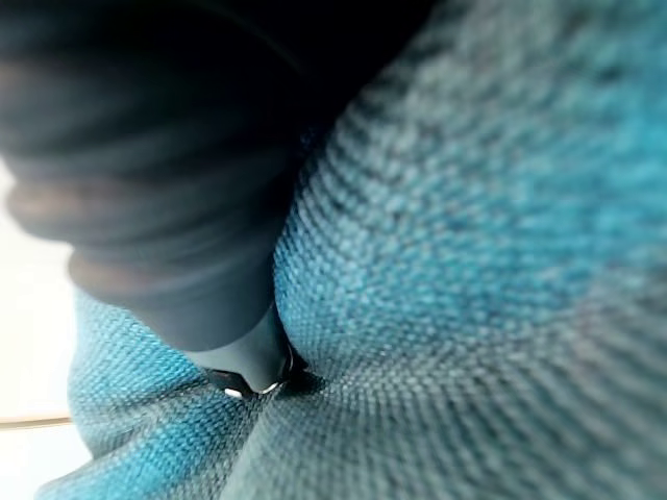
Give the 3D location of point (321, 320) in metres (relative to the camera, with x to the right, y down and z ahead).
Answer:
(-0.001, 0.012, 0.067)

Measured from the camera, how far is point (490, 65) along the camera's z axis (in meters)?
0.04

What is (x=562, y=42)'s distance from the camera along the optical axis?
38 millimetres

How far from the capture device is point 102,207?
0.173ft

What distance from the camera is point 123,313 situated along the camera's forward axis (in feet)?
0.27

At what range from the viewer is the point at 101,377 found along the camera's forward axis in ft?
0.29

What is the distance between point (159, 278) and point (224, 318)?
0.02m

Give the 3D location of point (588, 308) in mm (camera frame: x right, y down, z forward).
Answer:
(34, 6, 41)

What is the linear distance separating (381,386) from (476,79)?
0.05 metres

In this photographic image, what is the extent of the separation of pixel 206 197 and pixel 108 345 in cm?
5.8

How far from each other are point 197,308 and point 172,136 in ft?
0.12

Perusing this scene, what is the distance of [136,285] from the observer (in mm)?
66

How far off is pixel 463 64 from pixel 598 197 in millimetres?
25

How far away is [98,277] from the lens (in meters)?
0.07

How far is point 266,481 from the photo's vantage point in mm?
66

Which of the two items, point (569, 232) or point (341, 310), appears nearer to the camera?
point (569, 232)

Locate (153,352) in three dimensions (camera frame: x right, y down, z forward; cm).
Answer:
(-4.6, 2.4, 8.6)

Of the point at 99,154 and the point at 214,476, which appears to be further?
the point at 214,476

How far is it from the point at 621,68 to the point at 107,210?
0.244 feet

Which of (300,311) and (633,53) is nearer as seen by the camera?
(633,53)

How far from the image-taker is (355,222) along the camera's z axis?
0.185 ft
